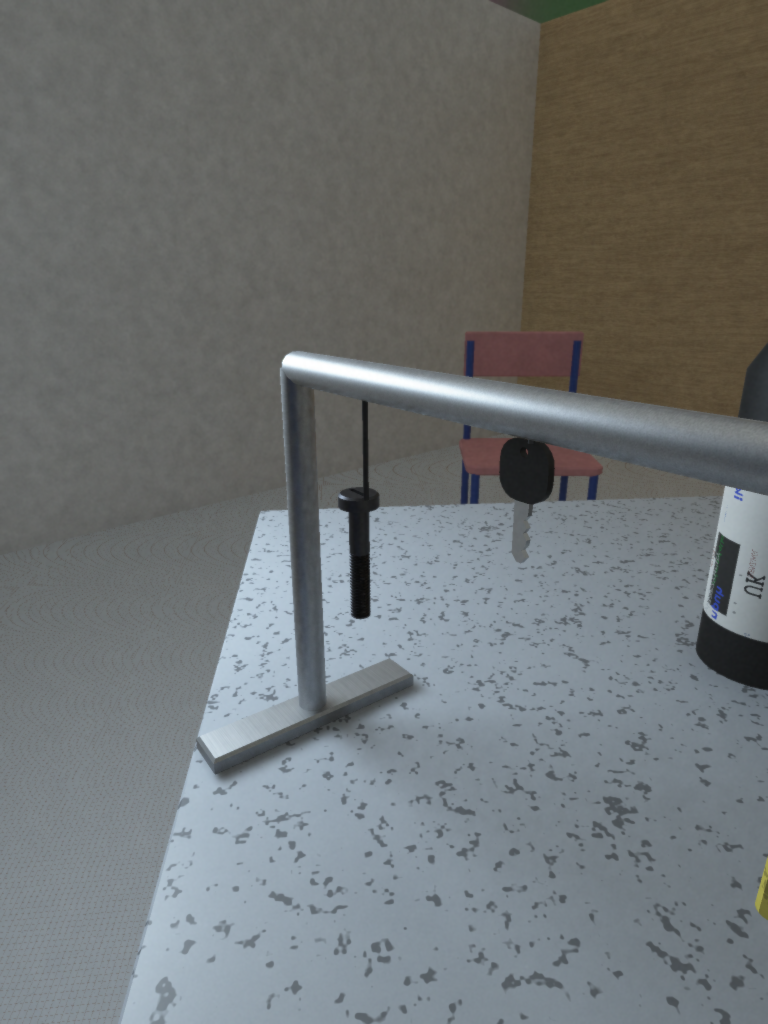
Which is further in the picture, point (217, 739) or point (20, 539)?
point (20, 539)

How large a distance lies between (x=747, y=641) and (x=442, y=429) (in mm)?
3721

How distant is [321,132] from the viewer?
9.970 feet

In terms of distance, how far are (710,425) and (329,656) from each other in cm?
40.3

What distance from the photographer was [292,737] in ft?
1.408

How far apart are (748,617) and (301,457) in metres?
0.353

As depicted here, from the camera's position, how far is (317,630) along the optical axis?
0.424 metres

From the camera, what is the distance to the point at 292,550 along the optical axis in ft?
1.331

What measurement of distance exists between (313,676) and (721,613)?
1.042 feet

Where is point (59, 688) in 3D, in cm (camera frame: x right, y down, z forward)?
(-86.3, 46.9, 169.3)

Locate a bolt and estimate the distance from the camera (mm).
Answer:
[359,546], 355 mm

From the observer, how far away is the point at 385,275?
3.514 metres

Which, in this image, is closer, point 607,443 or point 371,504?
point 607,443

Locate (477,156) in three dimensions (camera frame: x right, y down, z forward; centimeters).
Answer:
(55.3, -210.1, 376.3)

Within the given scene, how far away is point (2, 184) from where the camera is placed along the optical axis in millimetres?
2250

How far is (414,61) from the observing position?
10.822ft

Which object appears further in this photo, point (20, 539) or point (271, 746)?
point (20, 539)

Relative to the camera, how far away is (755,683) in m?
0.485
